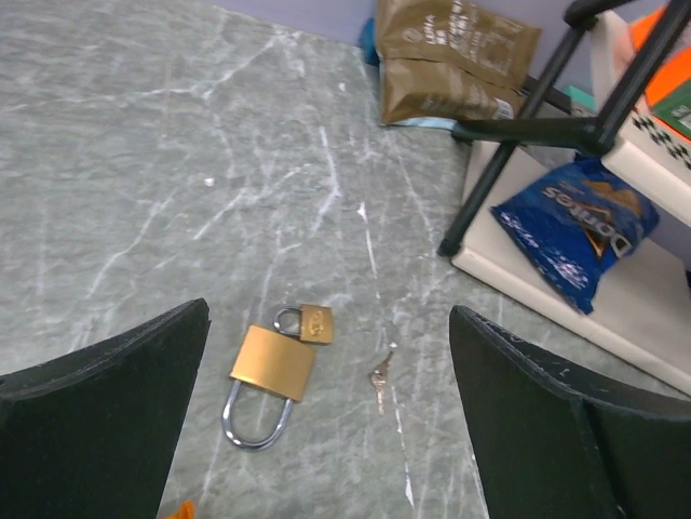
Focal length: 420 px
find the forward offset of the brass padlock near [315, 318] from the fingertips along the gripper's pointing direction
0.139 m
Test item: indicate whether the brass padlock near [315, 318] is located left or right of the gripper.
left
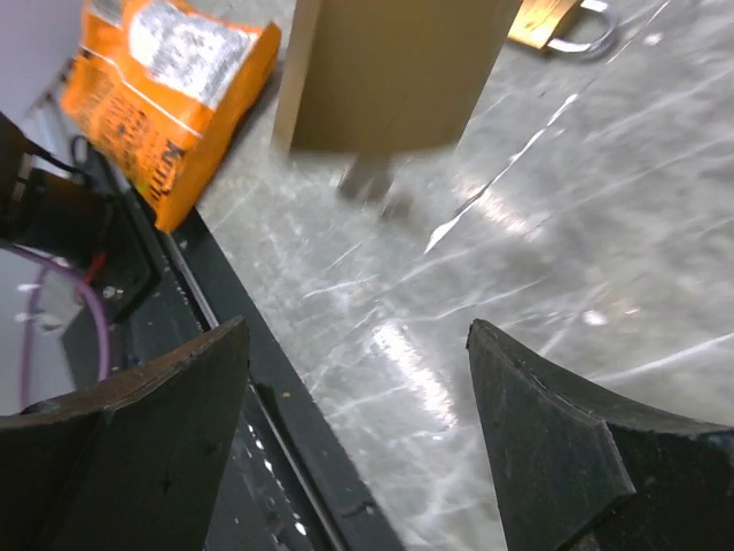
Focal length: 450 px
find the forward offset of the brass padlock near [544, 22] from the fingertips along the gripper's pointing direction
0.174 m
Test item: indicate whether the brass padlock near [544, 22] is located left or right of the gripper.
right
